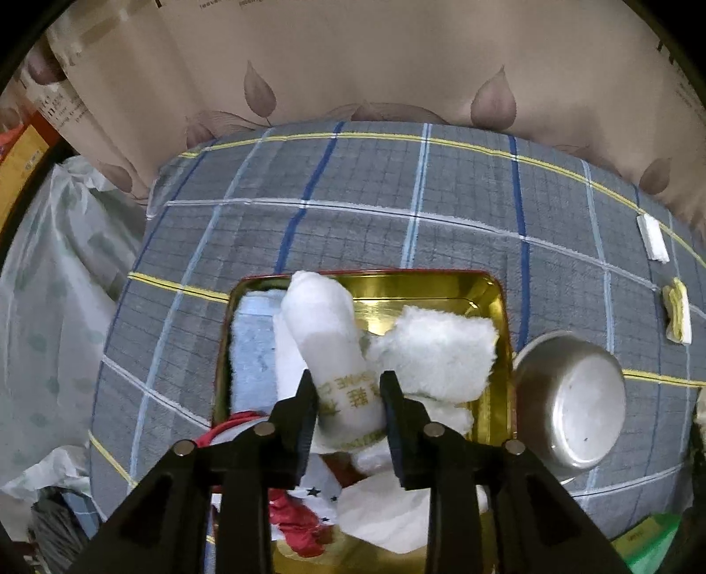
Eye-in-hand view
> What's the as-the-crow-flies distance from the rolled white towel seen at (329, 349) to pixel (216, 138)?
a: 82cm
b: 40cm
b
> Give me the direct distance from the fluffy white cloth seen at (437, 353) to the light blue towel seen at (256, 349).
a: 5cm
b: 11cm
b
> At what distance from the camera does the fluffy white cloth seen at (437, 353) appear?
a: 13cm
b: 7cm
a
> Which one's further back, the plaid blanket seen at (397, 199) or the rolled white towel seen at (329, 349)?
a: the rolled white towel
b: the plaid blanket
b
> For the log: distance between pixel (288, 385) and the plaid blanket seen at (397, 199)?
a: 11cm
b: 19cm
b
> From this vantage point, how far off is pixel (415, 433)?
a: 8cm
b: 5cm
a
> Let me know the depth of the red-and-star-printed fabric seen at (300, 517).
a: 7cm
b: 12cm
b
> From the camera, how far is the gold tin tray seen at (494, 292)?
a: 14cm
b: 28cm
a
